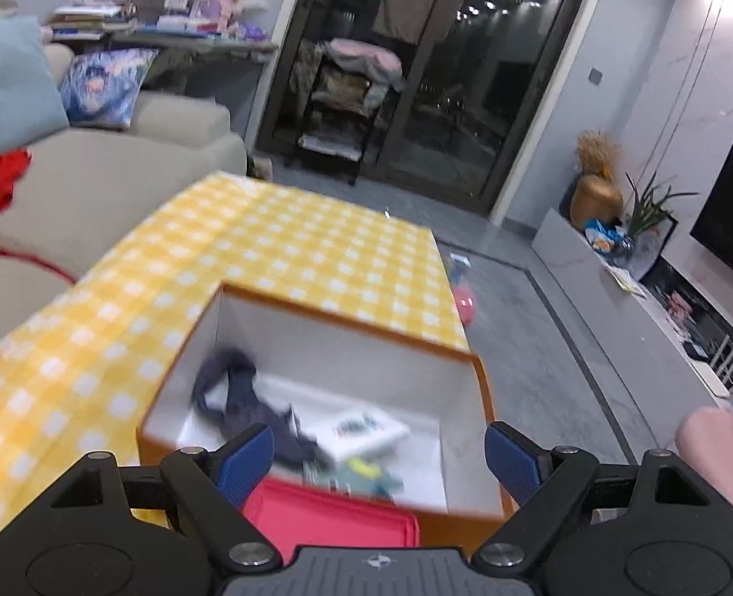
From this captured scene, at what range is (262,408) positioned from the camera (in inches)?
16.25

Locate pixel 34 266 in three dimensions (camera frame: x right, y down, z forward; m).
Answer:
(-0.509, -0.058, 0.509)

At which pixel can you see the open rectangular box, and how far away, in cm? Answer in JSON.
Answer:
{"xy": [318, 399], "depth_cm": 47.2}

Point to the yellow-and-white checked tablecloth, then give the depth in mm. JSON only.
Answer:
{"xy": [290, 242], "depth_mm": 772}

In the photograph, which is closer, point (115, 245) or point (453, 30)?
point (115, 245)

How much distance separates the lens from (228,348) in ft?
1.49

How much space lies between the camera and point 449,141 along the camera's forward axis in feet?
8.65

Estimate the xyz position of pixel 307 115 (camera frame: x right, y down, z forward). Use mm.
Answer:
(-361, -1109, 2418)

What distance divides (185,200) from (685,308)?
1936 millimetres

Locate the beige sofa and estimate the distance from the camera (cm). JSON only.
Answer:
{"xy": [107, 196], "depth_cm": 72.2}

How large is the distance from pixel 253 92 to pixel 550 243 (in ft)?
6.54

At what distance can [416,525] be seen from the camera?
0.824 ft

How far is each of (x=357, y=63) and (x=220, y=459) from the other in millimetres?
2346

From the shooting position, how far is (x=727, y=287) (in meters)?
1.29

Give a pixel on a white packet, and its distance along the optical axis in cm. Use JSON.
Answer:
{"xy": [369, 429], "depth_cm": 41.9}

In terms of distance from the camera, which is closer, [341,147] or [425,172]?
[341,147]

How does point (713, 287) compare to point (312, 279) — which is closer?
point (312, 279)

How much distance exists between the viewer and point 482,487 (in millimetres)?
342

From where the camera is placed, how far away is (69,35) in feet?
3.38

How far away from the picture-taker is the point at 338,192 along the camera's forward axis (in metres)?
2.31

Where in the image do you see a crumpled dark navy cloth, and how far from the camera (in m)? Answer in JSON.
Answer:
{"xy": [239, 399], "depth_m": 0.411}

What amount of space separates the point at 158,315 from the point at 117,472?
47.3cm
